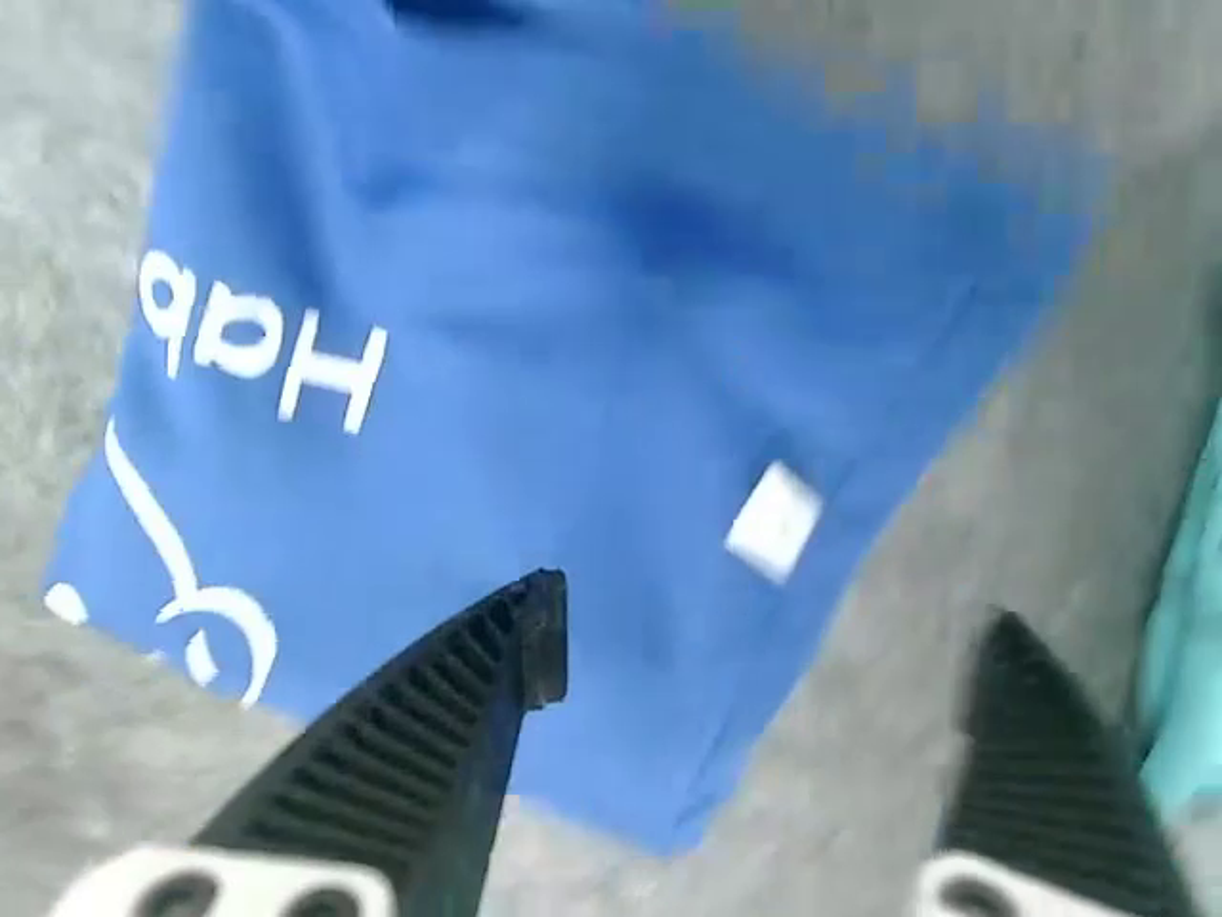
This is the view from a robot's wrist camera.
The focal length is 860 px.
<question>The small white label at (778, 516) width? Tell me briefly.</question>
<answer>1.6 centimetres or so.</answer>
<question>depth from camera for the small white label at (778, 516)
Tell me briefly.</question>
<answer>19.0 centimetres or so.</answer>
<question>In the real world, how long is the small white label at (778, 516)? Tell me briefly.</question>
<answer>2.3 centimetres.</answer>
